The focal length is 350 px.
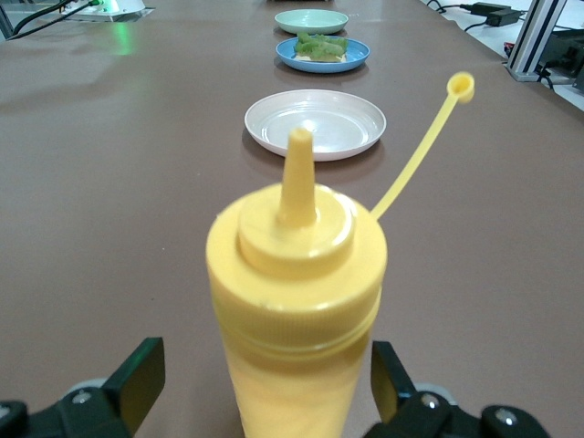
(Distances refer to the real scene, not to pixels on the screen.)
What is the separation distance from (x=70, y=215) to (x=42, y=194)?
0.204ft

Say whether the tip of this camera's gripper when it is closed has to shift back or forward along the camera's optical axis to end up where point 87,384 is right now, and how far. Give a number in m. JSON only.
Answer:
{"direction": "forward", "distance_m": 0.064}

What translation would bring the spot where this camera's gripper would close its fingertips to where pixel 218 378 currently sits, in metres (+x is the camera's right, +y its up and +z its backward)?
(-0.042, -0.051, -0.083)

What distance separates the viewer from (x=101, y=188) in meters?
0.412

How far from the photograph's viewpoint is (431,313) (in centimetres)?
28.5

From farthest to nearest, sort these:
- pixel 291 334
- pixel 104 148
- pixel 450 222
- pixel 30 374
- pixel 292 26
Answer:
pixel 292 26 → pixel 104 148 → pixel 450 222 → pixel 30 374 → pixel 291 334

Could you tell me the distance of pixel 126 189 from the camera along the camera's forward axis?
41.1 cm

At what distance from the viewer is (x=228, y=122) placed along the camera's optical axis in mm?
537

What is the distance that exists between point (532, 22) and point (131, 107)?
2.434 feet

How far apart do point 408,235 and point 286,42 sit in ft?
1.965

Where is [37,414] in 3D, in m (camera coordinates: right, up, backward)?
(-0.078, -0.059, -0.107)

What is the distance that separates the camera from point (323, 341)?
10.3cm

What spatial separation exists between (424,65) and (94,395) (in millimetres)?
812

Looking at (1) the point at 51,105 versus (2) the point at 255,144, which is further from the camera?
(1) the point at 51,105

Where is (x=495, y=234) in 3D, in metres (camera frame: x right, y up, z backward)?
(0.204, -0.015, -0.355)

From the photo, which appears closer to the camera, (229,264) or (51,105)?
(229,264)

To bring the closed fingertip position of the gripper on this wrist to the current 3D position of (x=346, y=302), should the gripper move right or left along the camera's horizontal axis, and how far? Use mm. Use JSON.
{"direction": "right", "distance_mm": 25}

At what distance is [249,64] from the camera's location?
739 millimetres

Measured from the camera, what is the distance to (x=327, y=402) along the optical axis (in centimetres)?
13.5

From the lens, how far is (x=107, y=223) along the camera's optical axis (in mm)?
367

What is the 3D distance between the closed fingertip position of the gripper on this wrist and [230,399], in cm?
9.9

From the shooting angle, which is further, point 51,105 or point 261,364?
point 51,105

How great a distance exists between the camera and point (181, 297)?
29.7cm

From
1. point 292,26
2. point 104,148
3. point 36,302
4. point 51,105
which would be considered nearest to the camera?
point 36,302

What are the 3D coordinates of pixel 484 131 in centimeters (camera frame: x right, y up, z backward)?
(28.2, 13.2, -52.1)

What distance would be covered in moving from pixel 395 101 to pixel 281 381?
1.881ft

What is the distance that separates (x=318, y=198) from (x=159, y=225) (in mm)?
286
